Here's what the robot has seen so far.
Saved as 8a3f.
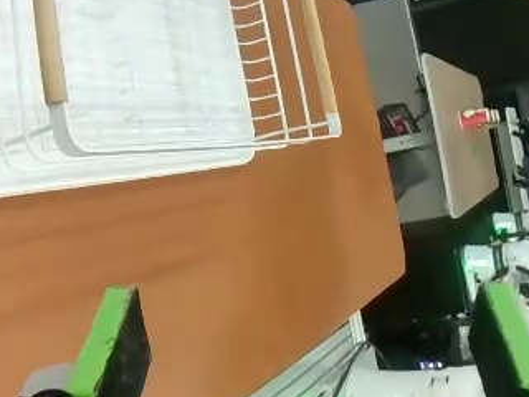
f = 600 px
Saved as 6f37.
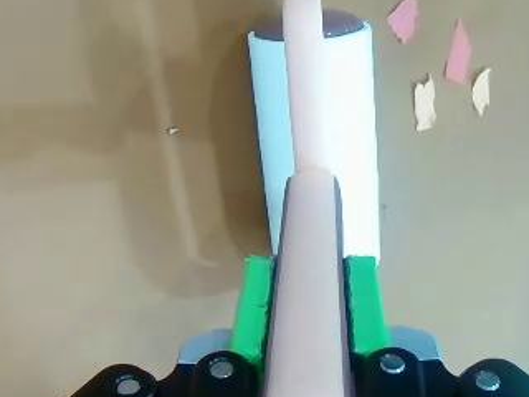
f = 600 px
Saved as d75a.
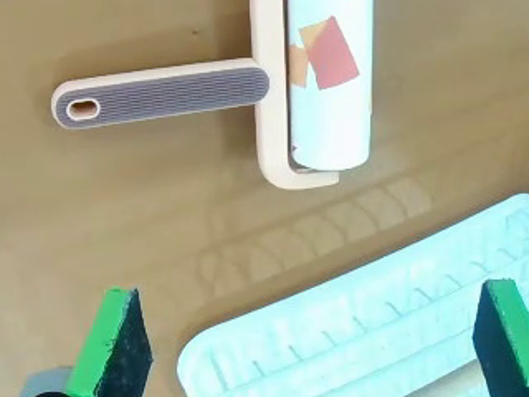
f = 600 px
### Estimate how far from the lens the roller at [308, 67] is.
Roughly 30.0 centimetres.

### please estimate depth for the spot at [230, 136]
Roughly 34.2 centimetres.

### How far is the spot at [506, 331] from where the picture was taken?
Roughly 12.0 centimetres.

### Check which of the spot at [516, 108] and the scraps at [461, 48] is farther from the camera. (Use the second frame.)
The spot at [516, 108].

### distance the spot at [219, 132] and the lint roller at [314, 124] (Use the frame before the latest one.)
Roughly 7.3 centimetres.

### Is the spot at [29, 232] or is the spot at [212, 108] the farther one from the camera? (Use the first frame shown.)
The spot at [212, 108].

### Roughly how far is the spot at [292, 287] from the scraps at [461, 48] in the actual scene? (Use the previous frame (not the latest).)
Roughly 25.0 centimetres.

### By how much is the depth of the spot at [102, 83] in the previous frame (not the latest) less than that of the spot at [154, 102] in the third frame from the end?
42.9 centimetres.

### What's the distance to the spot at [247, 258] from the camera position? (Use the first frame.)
Roughly 72.8 centimetres.

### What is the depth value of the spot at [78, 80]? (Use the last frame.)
Roughly 28.7 centimetres.

